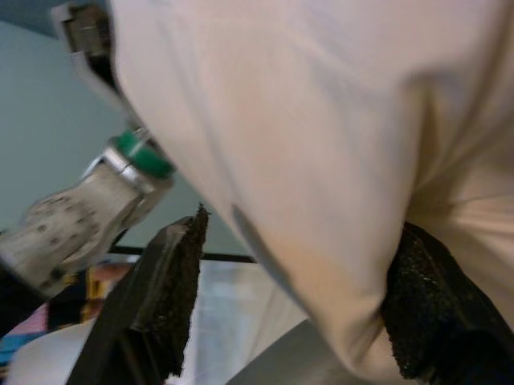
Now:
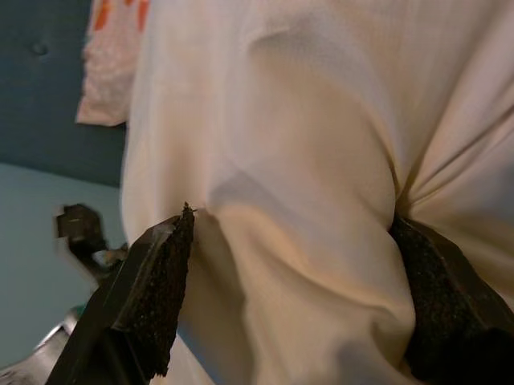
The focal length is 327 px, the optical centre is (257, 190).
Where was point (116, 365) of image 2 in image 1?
on the gripper
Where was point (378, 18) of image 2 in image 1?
out of view
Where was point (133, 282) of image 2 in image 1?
on the gripper
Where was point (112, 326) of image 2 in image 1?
on the gripper
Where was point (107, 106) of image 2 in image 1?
out of view
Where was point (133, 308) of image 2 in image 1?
on the gripper
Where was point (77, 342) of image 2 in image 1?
on the gripper
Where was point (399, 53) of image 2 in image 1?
out of view
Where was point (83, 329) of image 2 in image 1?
on the gripper
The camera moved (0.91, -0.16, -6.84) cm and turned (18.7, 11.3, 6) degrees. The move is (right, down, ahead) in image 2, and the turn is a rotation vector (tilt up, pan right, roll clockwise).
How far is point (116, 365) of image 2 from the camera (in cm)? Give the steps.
In image 1: it moves with the camera, so can't triangulate
Depth: about 6.7 cm
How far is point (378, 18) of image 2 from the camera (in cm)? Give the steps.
In image 1: out of view, so can't triangulate
Depth: about 8.0 cm
